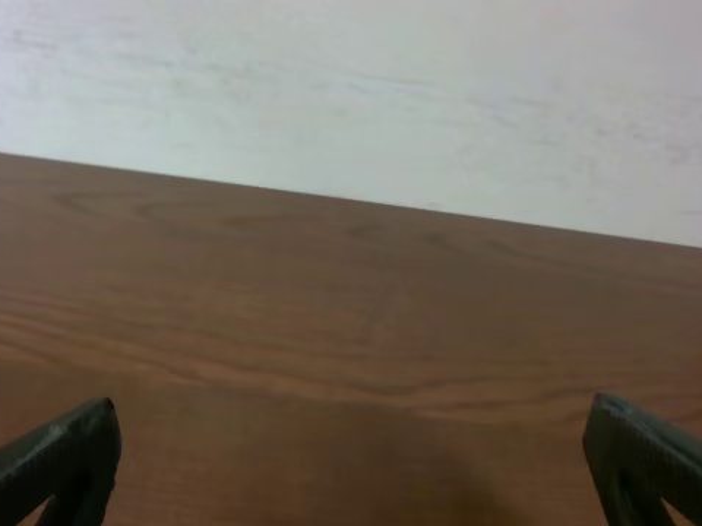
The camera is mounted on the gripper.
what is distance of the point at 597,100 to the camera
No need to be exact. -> about 545 mm
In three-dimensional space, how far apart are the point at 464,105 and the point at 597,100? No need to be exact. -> about 152 mm
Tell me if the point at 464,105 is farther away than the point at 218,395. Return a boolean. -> true
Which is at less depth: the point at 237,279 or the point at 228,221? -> the point at 237,279
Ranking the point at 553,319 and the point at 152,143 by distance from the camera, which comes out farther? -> the point at 152,143
